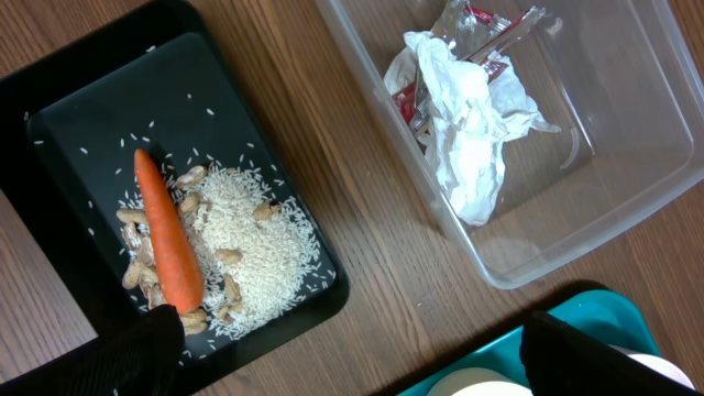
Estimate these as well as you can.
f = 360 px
Question: Quick one: depth of the point at (662, 31)?
Options: 349 mm | 224 mm
Answer: 224 mm

Question: Guess how far the point at (381, 62) is from the lens.
Options: 1449 mm | 306 mm | 666 mm
Answer: 306 mm

Question: What's the distance from my viewpoint to the point at (342, 163)?
Options: 311 mm | 154 mm
Answer: 311 mm

Question: Where along the depth axis is the point at (485, 234), counting from the camera?
Options: 152 mm | 325 mm
Answer: 325 mm

